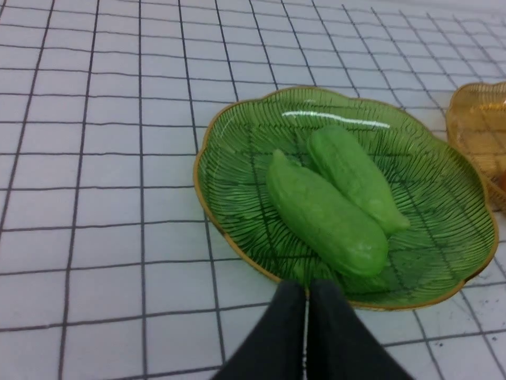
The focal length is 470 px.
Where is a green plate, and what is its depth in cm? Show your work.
Location: (440, 254)
Endpoints: (200, 150), (497, 244)
Size in the image = √((497 − 200)² + (244 − 150)²) = 312 px
True size ≈ 24.2 cm
Depth = focal length × true size / size in the image = 470 × 24.2 / 312 = 36.5 cm
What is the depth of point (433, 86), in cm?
59.8
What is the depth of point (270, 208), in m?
0.397
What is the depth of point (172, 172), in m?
0.406
